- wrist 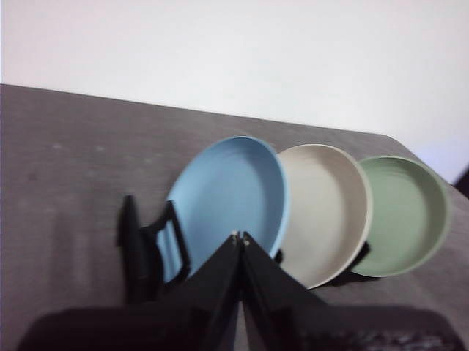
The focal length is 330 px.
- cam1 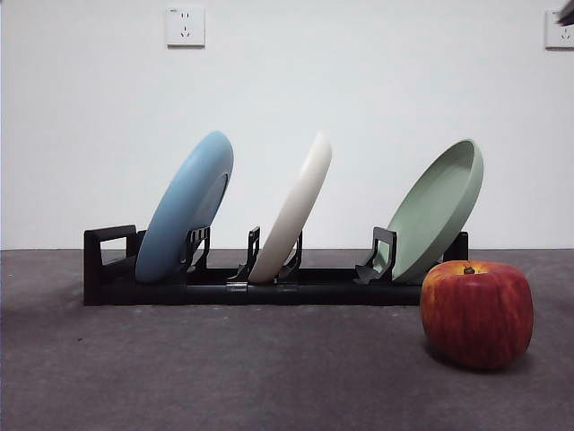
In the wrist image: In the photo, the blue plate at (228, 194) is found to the left of the gripper.
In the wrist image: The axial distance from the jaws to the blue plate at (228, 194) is 28cm.
